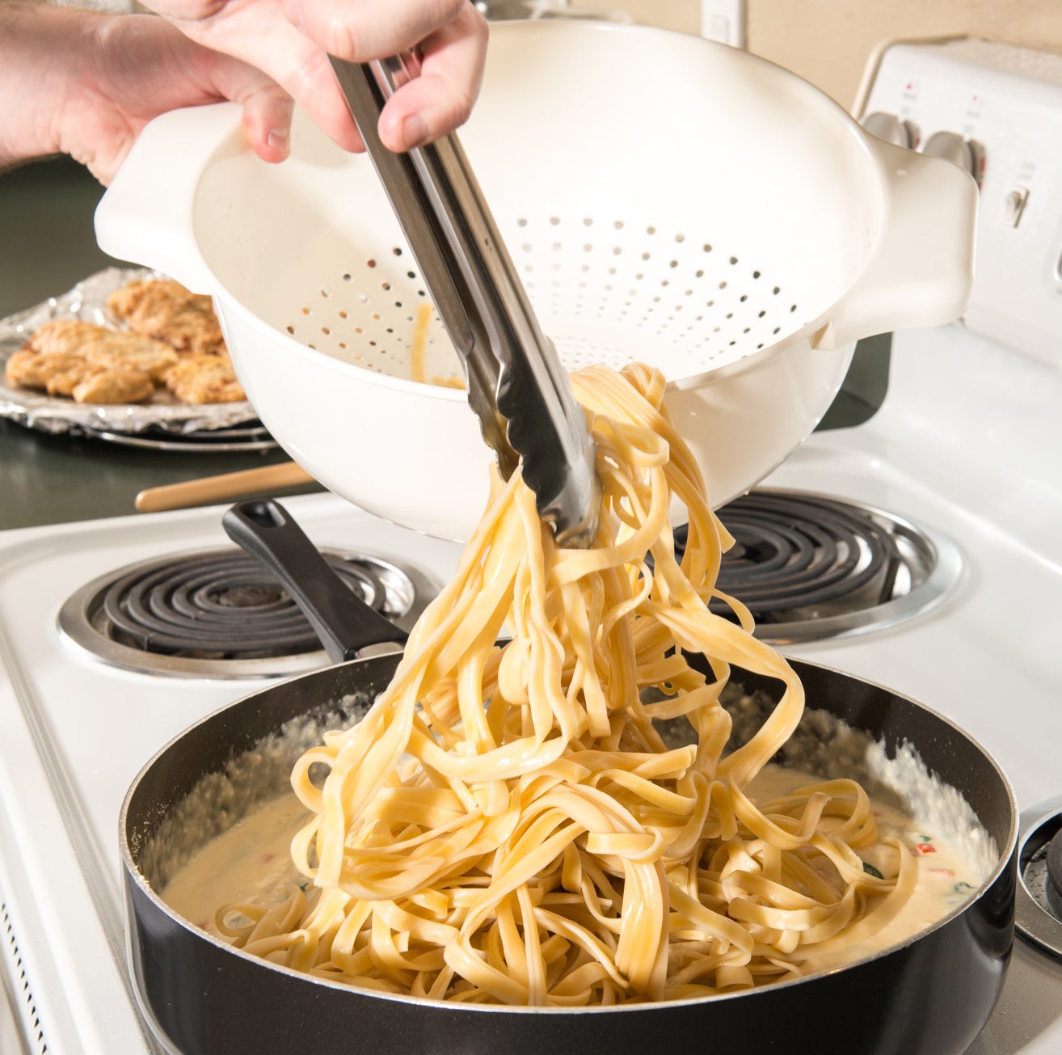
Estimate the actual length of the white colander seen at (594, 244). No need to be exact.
Approximately 34 centimeters

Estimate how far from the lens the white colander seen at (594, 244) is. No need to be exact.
Approximately 81 centimeters

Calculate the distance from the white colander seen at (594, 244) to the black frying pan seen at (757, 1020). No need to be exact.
Approximately 39 centimeters

